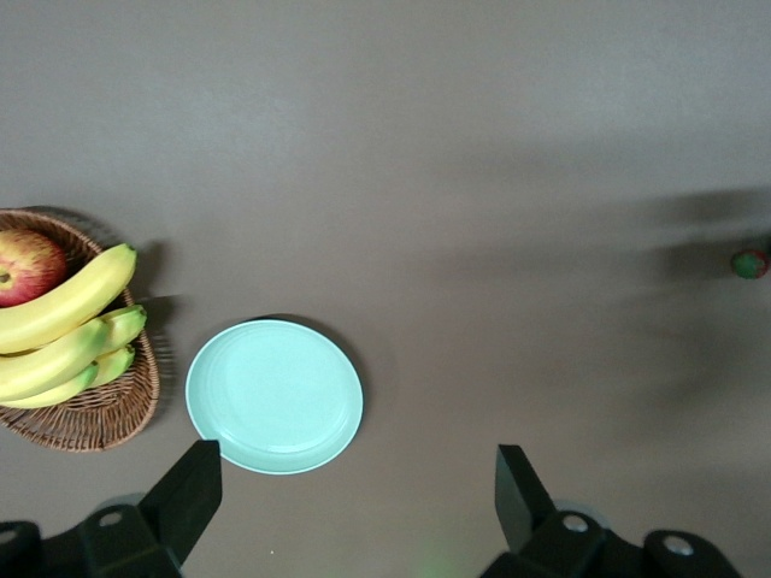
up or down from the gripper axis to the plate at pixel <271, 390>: Down.
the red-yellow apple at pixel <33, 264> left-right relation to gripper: Left.
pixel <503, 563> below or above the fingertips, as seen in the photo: Below.
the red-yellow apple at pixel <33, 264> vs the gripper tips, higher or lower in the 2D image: Higher.
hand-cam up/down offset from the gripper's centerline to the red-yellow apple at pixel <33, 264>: Up by 6.6 cm.
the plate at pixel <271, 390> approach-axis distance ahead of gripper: 37.4 cm.
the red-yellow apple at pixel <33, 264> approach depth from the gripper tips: 27.1 cm.
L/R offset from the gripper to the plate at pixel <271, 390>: Left by 12.8 cm.
